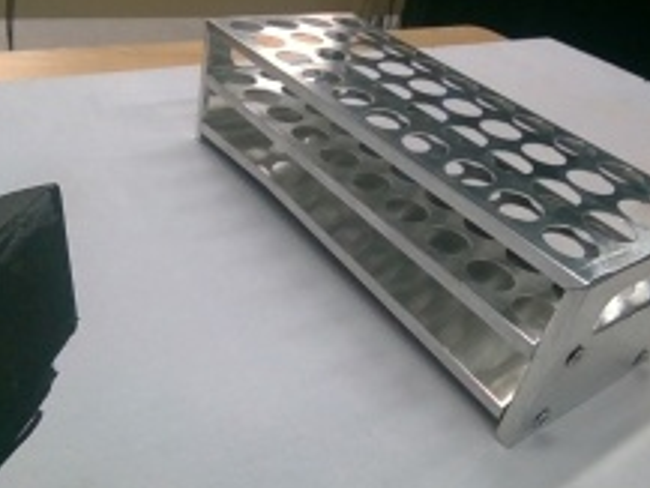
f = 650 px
[INFO] lens-to-point at [639, 303] distance (inches): 9.5
[INFO] camera-to-point at [342, 169] distance (inches): 11.4
[INFO] distance from camera to the point at [504, 261] (inches): 9.2
[INFO] 3D dist the point at [639, 303] to the point at [522, 417] (inches): 2.5
[INFO] foreground pick, the point at [82, 408] vs the point at [567, 178]: point at [82, 408]
[INFO] depth to the point at [522, 417] (inches): 8.9
